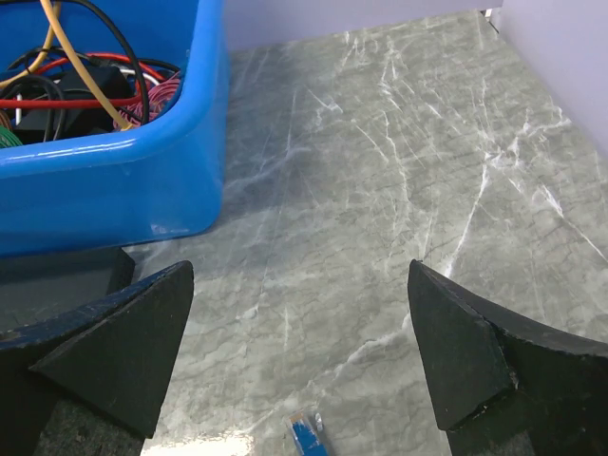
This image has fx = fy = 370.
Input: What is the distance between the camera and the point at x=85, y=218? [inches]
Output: 10.0 inches
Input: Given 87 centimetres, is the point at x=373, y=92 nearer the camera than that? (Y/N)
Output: Y
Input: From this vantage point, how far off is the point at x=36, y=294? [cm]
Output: 25.9 centimetres
